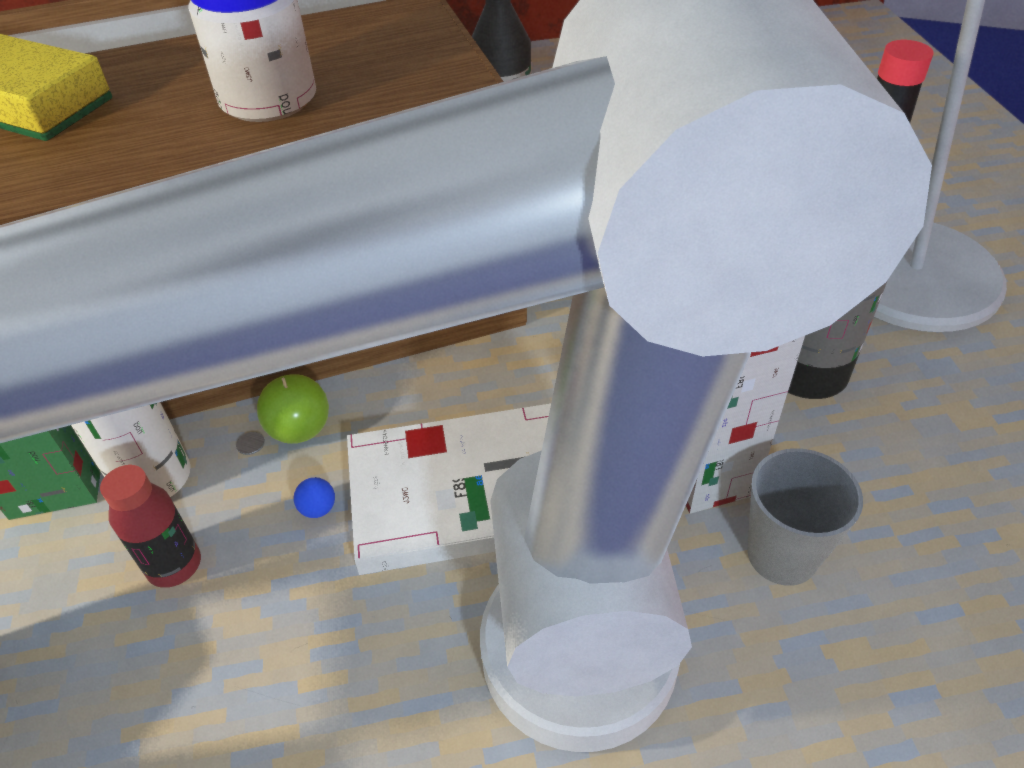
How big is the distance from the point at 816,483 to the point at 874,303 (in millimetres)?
164

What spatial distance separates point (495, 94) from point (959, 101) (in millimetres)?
563

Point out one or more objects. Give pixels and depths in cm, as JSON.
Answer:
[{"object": "bottle", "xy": [150, 527], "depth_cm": 59.2}, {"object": "ball", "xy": [314, 497], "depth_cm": 66.1}]

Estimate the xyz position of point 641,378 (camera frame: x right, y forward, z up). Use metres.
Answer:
(0.052, 0.338, 0.002)

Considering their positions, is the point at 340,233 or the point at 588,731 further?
the point at 588,731

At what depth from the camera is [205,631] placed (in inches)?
24.35

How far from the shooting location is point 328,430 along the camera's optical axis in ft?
2.443

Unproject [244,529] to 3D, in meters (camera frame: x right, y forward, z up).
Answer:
(-0.213, 0.677, -0.116)

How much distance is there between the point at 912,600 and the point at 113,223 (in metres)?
0.579

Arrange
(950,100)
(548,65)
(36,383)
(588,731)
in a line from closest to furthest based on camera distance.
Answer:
(36,383)
(588,731)
(950,100)
(548,65)

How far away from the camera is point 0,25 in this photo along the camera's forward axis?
832mm

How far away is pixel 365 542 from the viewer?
2.102 ft

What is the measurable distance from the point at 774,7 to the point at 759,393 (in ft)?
1.165

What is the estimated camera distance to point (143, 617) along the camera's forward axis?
62.8cm

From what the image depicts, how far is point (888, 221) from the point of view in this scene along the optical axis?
26.6 cm

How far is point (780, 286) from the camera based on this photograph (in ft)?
0.924

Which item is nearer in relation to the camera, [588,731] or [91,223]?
[91,223]

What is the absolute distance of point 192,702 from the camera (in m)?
0.583
